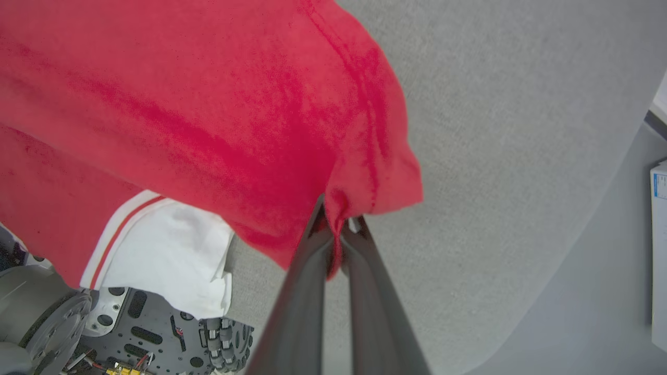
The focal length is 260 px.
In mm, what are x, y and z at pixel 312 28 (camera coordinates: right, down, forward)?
(-13, -110, 179)

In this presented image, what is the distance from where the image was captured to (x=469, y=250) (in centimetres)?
23.8

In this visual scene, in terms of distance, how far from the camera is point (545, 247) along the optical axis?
25.1 cm

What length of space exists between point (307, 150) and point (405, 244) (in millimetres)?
121

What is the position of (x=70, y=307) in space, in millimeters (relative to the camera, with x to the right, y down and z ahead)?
(-393, 186, 363)

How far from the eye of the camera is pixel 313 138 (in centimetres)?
19.0

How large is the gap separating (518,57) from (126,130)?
0.31 meters

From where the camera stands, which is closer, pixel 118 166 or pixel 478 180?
pixel 118 166

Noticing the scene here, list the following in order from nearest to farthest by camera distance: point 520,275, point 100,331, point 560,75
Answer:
point 560,75
point 520,275
point 100,331

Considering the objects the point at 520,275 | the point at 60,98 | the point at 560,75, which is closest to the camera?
the point at 60,98

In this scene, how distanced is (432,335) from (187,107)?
306mm

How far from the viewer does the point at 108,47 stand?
0.17 metres

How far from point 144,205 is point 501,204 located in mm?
306

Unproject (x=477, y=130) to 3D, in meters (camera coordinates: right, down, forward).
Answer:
(0.121, -0.045, 0.210)

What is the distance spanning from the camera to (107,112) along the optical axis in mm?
175

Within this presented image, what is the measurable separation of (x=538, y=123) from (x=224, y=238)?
0.933 feet

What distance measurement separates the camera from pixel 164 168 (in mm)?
186

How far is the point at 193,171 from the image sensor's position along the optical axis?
0.614 ft

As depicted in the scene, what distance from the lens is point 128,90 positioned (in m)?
0.17

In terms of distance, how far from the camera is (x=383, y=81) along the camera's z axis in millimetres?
184

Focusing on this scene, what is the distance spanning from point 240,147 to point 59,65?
0.438ft

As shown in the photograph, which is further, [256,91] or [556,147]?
[556,147]

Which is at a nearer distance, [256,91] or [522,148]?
[256,91]
